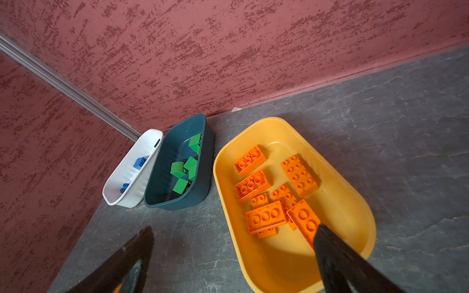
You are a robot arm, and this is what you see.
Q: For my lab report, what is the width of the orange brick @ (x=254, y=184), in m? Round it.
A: 0.04 m
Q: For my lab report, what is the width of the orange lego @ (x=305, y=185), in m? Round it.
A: 0.03 m
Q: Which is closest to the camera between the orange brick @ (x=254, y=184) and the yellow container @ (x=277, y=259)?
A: the yellow container
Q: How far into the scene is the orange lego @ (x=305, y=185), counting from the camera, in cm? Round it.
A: 26 cm
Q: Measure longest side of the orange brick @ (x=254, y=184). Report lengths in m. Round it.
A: 0.07 m
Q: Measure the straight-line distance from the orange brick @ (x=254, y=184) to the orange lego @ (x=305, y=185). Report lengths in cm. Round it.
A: 9 cm
